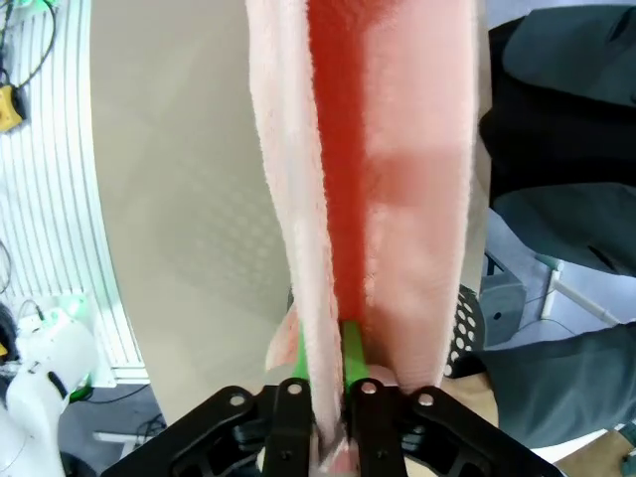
From the viewpoint of this photo, the surface at <551, 72> is 37.6 cm away.
In this image, the depth of the surface at <577, 153> is roughly 35.7 cm.
From the lens, the surface at <108, 187> is about 44.6 cm away.
Between the surface at <81, 332> and the surface at <108, 171>, the object deeper in the scene is the surface at <81, 332>.
A string stretched from the surface at <108, 171> to the surface at <577, 153> would measure 62.5 cm.
Of the two, the surface at <503, 239> and the surface at <518, 132>, the farther is the surface at <503, 239>.
The actual distance between the surface at <81, 332> and the surface at <551, 72> is close to 94.7 cm.
